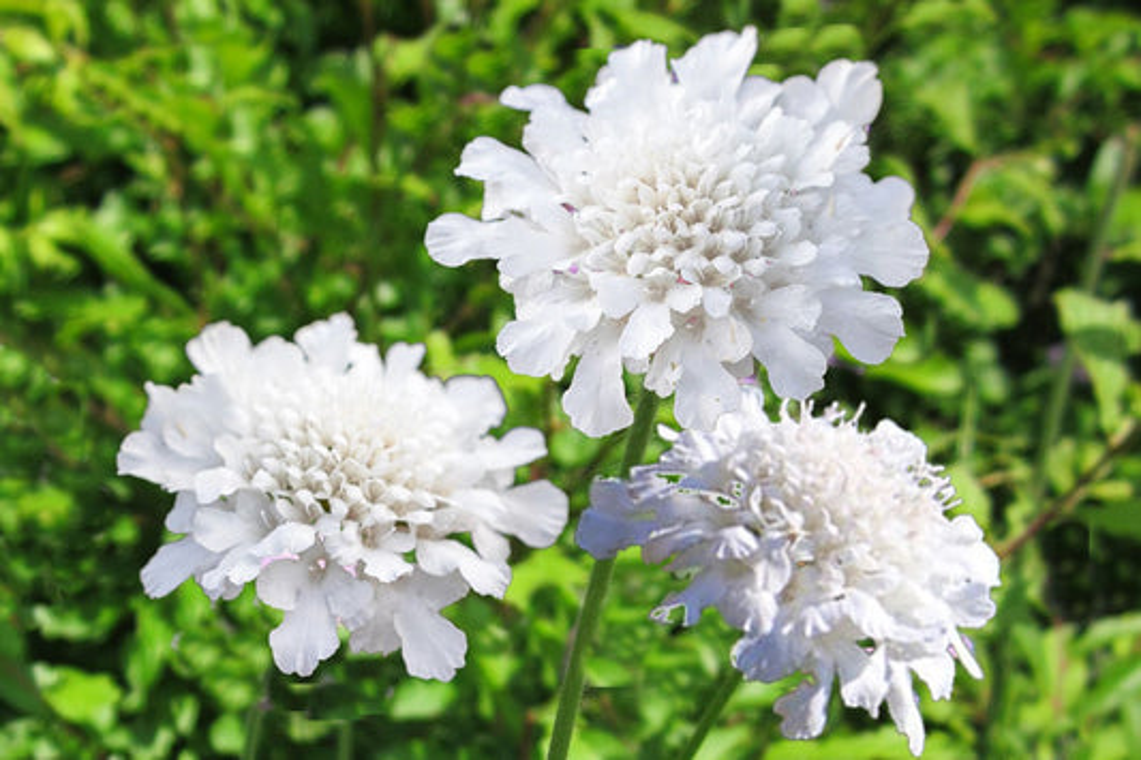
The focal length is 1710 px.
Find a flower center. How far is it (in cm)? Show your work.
Location: (686, 210)
Endpoints: (576, 221), (795, 208)
Size in pixels = sqrt((795 - 576)^2 + (221 - 208)^2) = 219 px
Actual size ≈ 2.6 cm
Depth = focal length * actual size / size in pixels = 1710 * 2.6 / 219 = 20.3 cm
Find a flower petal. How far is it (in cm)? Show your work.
Location: (429, 641)
Endpoints: (401, 604), (452, 675)
Size in pixels = sqrt((452 - 401)^2 + (675 - 604)^2) = 87 px
Actual size ≈ 1.1 cm
Depth = focal length * actual size / size in pixels = 1710 * 1.1 / 87 = 21.6 cm
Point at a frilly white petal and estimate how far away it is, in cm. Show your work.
Location: (598, 388)
Endpoints: (596, 435), (602, 328)
Size in pixels = sqrt((602 - 596)^2 + (435 - 328)^2) = 107 px
Actual size ≈ 1.2 cm
Depth = focal length * actual size / size in pixels = 1710 * 1.2 / 107 = 19.2 cm
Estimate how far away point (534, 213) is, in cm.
20.1
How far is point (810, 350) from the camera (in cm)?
19.2
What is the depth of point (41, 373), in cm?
30.7
